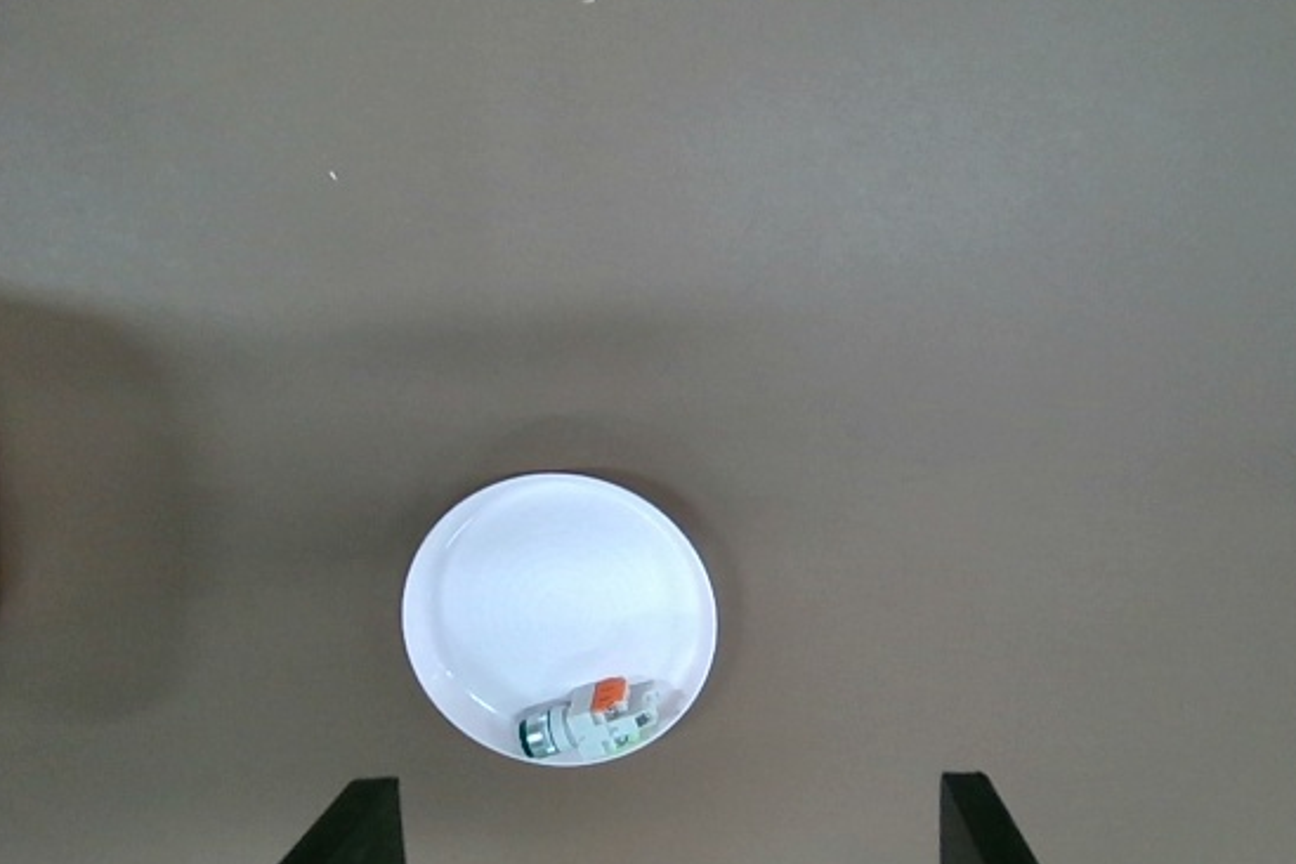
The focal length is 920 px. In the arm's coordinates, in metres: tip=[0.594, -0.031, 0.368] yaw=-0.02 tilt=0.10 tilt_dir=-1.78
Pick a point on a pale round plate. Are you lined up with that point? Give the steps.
Pale round plate: pixel (555, 584)
Where the gripper would land: (719, 424)
Gap right in the image ≈ -0.099 m
Gap up in the image ≈ -0.095 m
Image right, in the arm's axes = (cos(yaw), sin(yaw)) = (cos(-0.02), sin(-0.02)) = (1.000, -0.020)
Image up, in the arm's axes = (-sin(yaw), cos(yaw)) = (0.020, 1.000)
Move = gap right × image right + gap up × image up = -0.099 × (1.000, -0.020) + (-0.095) × (0.020, 1.000) = (-0.101, -0.093) m
New position = tip + move = (0.594, -0.031) + (-0.101, -0.093) = (0.493, -0.124) m
Distance to move = √((-0.101)² + (-0.093)²) = 0.137 m
Lined up (within 0.02 m)? 0.137 ≥ 0.02, so no
